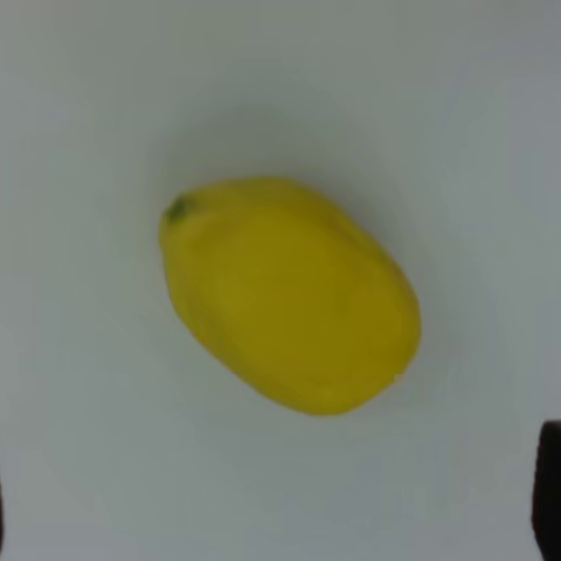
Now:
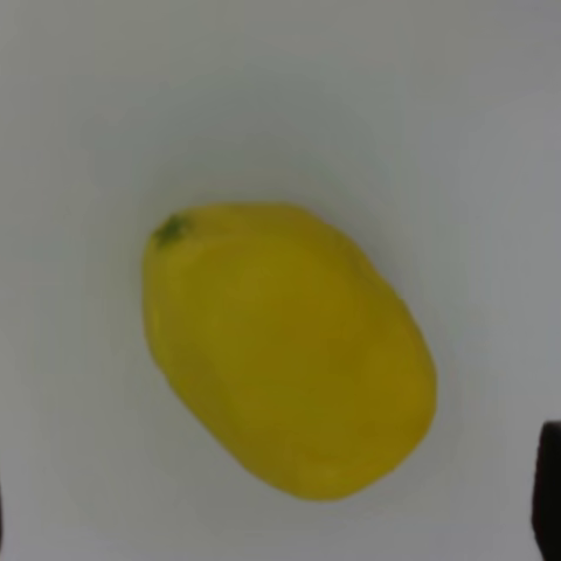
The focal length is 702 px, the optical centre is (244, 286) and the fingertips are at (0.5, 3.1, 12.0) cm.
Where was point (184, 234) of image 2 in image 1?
[189, 212]
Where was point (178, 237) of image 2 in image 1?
[184, 215]
